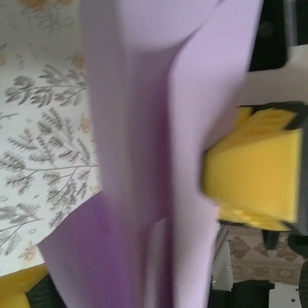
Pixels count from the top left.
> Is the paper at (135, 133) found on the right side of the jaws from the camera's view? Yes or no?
no
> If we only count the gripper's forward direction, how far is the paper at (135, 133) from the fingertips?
approx. 8mm
